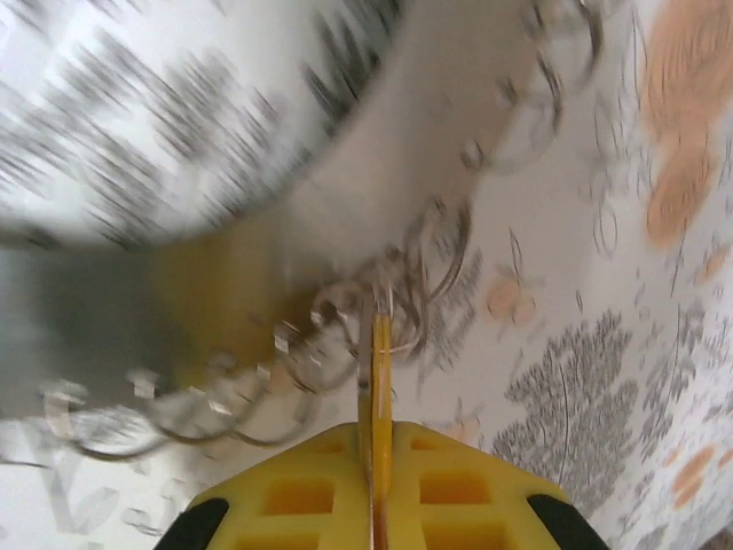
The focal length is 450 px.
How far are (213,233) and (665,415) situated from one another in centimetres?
23.6

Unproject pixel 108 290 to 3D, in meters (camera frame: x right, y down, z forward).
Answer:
(-0.041, 0.002, 0.069)

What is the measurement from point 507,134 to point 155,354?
80 mm

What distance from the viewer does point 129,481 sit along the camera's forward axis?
88 mm

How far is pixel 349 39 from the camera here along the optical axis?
0.069 m

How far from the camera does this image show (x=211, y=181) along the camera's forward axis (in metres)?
0.069

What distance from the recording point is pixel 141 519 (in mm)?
94

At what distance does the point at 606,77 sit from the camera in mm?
98

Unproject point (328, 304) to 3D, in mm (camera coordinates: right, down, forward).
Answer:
(-8, 6, 91)

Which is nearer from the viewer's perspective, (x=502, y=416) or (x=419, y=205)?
(x=419, y=205)

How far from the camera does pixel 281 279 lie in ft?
0.273

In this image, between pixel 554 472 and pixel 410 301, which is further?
pixel 554 472

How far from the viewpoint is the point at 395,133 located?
0.264ft

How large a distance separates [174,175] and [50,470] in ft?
0.191

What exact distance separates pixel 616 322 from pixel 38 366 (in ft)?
0.521

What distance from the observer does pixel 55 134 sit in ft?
0.189
